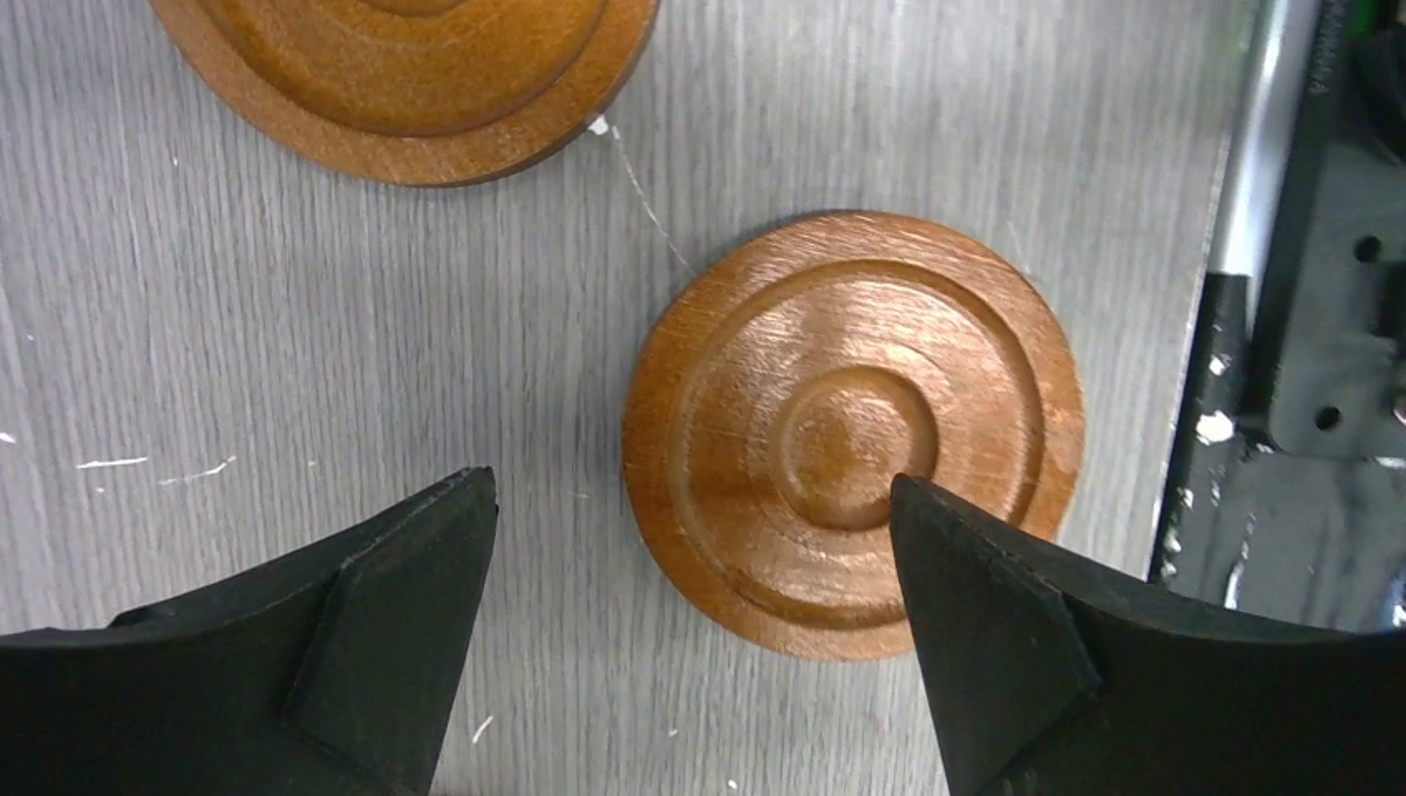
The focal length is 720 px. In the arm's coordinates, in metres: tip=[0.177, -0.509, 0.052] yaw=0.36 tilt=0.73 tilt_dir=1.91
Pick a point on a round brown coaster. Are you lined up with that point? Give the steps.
Round brown coaster: pixel (856, 360)
Where the gripper would land if lowered straight down: (690, 465)
Offset right in the picture ≈ 0.038 m
Offset up in the picture ≈ 0.025 m
Picture right, in the arm's axes = (cos(yaw), sin(yaw)) = (cos(0.36), sin(0.36)) = (0.936, 0.352)
Picture up, in the arm's axes = (-sin(yaw), cos(yaw)) = (-0.352, 0.936)
Move = offset right × picture right + offset up × picture up = 0.038 × (0.936, 0.352) + 0.025 × (-0.352, 0.936) = (0.027, 0.037) m
New position = tip + move = (0.177, -0.509) + (0.027, 0.037) = (0.204, -0.472) m
Length of the move = √(0.027² + 0.037²) = 0.046 m
Lined up (within 0.02 m)? 0.046 ≥ 0.02, so no
